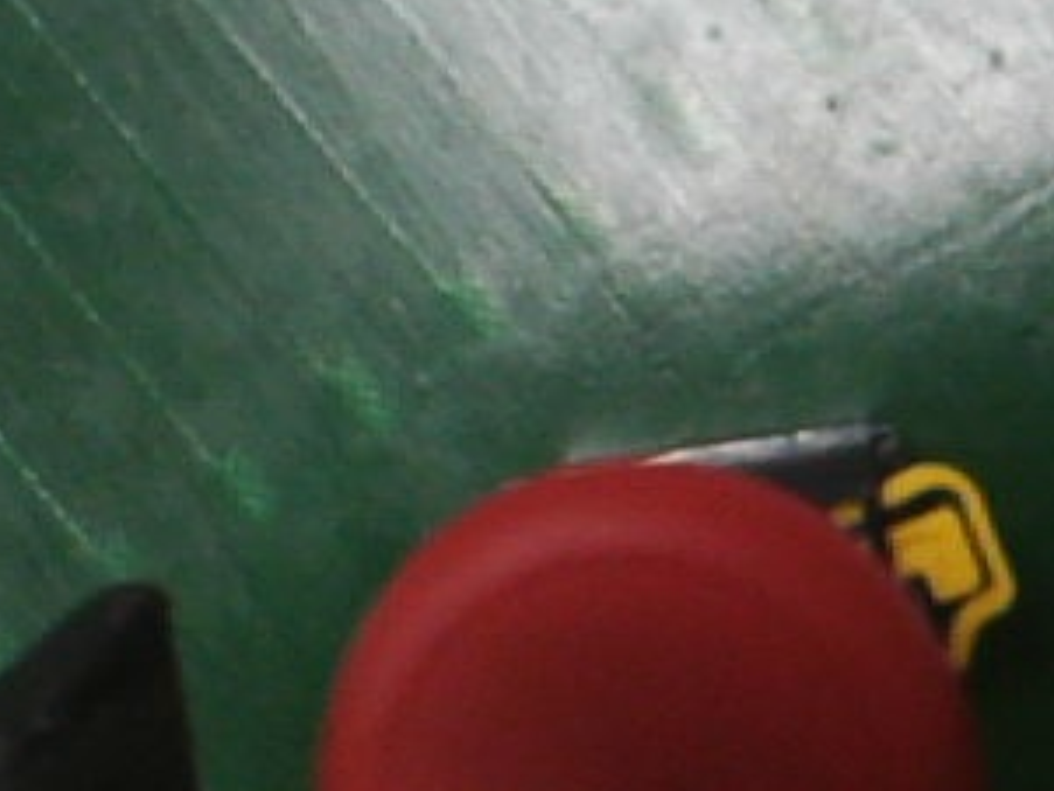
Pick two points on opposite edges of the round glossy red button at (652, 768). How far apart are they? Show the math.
Real span ≈ 4.7 cm
Endpoints: (316, 768), (978, 768)
Span in pixels = 978 − 316 = 662 px
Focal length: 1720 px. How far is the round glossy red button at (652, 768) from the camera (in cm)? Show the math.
Depth = focal length × real span ÷ span in pixels = 1720 × 4.7 ÷ 662 = 12.2 cm
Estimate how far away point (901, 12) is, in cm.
17.0
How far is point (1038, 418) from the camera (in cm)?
16.7
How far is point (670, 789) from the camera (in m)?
0.117
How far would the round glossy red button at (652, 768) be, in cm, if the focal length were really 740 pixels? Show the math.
Depth = focal length × real span ÷ span in pixels = 740 × 4.7 ÷ 662 = 5.3 cm
